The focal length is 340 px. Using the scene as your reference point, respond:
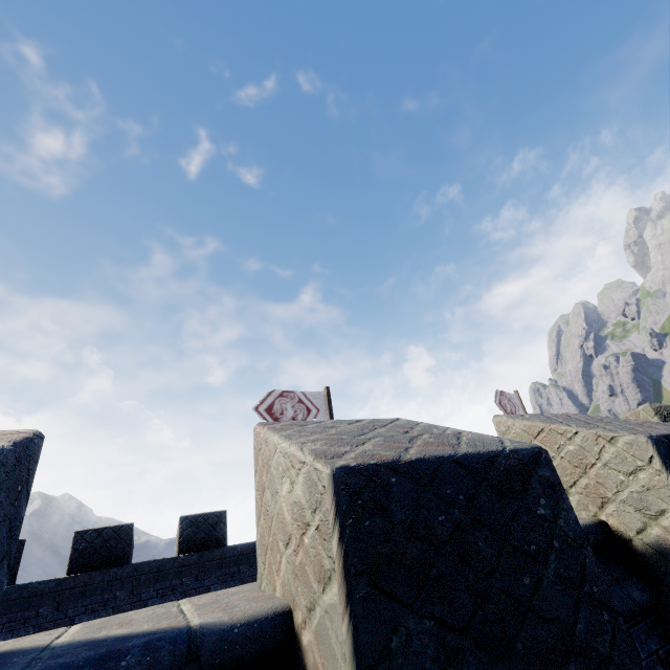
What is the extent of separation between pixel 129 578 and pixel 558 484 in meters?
10.8

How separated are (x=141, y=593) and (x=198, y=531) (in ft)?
5.84

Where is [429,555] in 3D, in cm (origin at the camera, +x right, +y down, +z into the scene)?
(36, 84, 128)

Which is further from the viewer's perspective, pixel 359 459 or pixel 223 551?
pixel 223 551

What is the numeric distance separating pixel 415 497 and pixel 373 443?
17.4 inches

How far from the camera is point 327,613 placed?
1.19 metres

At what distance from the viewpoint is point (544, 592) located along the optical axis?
141 cm

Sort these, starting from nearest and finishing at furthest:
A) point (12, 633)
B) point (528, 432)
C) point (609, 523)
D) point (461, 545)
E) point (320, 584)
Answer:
point (320, 584)
point (461, 545)
point (609, 523)
point (528, 432)
point (12, 633)

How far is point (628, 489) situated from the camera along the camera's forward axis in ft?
8.02

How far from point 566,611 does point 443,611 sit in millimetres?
643

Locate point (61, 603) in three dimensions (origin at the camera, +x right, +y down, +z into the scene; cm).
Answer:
(-640, 627, 783)

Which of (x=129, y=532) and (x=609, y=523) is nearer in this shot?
(x=609, y=523)

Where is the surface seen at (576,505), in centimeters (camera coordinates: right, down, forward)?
(198, 139, 274)

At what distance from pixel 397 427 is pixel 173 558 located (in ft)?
32.2

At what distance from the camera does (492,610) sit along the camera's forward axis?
1.28m

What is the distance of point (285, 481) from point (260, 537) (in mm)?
620

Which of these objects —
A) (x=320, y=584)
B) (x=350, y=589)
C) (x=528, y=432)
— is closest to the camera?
(x=350, y=589)

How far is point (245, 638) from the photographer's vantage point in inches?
53.3

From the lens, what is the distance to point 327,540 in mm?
1236

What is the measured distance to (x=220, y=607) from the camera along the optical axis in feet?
5.34

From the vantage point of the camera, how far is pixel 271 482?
191 cm

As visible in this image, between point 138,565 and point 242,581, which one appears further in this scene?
point 242,581

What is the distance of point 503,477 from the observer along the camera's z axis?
1.62 meters
